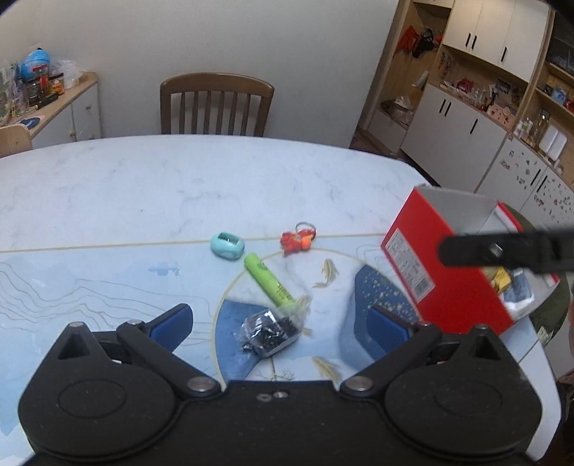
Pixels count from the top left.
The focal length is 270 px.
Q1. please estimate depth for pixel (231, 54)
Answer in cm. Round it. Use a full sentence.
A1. Pixel (231, 54) appears at a camera distance of 89 cm.

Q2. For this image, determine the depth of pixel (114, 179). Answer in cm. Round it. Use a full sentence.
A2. Looking through the camera, pixel (114, 179) is about 36 cm away.

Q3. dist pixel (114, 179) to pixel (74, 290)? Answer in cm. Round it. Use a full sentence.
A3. The distance of pixel (114, 179) from pixel (74, 290) is about 21 cm.

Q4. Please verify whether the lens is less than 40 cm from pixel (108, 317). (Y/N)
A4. Y

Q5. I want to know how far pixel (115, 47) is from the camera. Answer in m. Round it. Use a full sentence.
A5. The depth of pixel (115, 47) is 0.69 m.

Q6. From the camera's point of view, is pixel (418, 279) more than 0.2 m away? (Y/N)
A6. Y

